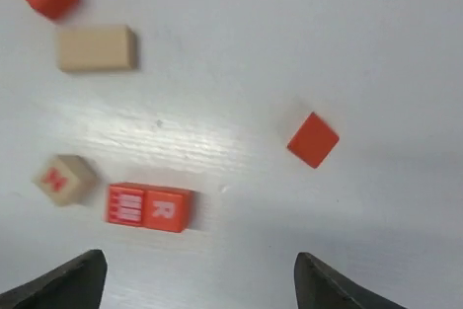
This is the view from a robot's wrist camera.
Sorting the tan cube near 67,179 and the tan block near 93,48 by pixel row counted from the top, smallest first, which ends up first in the list: the tan block near 93,48 or the tan cube near 67,179? the tan block
Is the horizontal gap from the tan block near 93,48 to the left edge bigger than half the image width? no
In a top-bottom mirrored copy of this photo, which side shows the tan cube near 67,179, right or left? left
If the camera were level and pointing due north, would the tan block near 93,48 be toward the east or west? west
